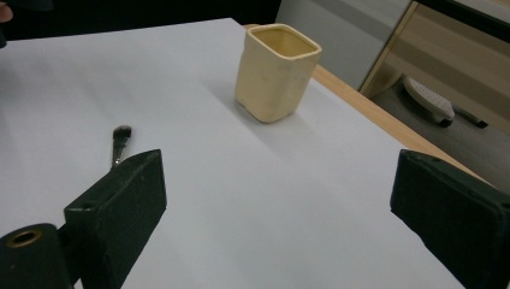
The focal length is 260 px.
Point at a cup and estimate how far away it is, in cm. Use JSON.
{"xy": [277, 71], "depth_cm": 31.5}
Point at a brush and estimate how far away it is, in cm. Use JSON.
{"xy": [120, 141], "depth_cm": 29.8}
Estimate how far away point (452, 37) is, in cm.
115.2
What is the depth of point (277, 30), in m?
0.365
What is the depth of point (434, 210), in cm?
7.8
